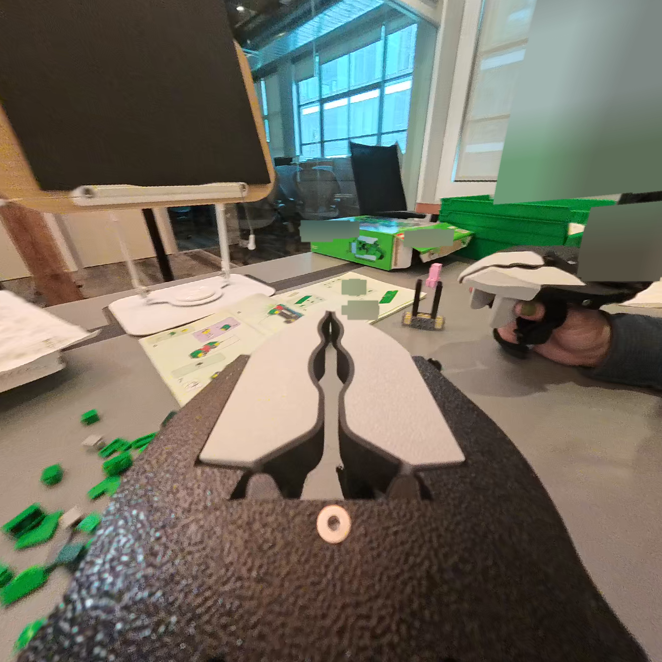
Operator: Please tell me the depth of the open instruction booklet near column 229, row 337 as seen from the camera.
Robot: 35.2 centimetres
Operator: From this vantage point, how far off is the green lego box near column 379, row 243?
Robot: 58.2 centimetres
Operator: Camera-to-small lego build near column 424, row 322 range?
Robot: 36.6 centimetres
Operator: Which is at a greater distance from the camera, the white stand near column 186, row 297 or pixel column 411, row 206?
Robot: pixel column 411, row 206
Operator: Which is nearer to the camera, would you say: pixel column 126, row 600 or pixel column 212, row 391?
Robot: pixel column 126, row 600
